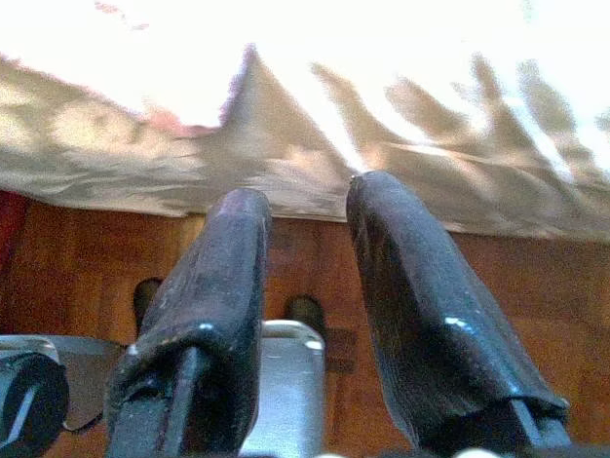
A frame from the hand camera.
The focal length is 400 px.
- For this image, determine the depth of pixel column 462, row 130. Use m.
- It's 0.264 m away.
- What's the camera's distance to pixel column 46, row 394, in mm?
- That's 324 mm.
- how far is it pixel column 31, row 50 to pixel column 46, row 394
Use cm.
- It comes to 27.0 cm.
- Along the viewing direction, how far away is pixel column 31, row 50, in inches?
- Pixel column 31, row 50 sits about 8.6 in away.
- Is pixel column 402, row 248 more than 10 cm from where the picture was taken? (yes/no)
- No
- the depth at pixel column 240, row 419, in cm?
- Depth: 6.5 cm.
